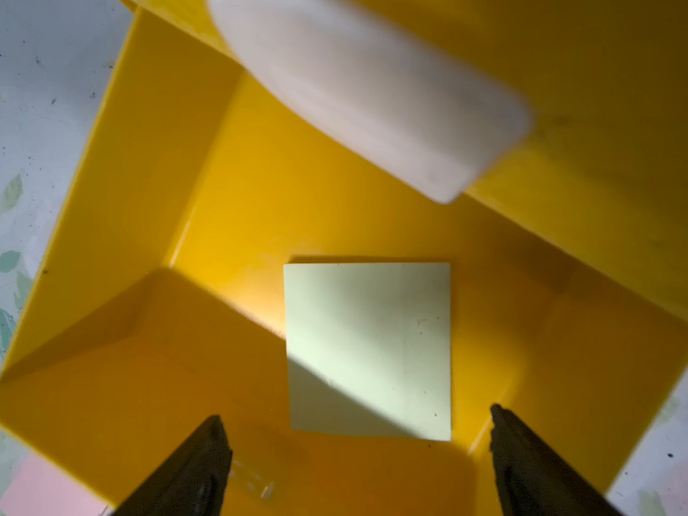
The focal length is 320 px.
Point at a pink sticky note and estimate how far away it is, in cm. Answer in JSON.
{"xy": [41, 493], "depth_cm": 25.8}
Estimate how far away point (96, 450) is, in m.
0.112
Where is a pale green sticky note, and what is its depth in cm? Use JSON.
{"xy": [366, 313], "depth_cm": 14.5}
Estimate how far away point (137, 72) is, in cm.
10.6
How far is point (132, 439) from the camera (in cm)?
12.2
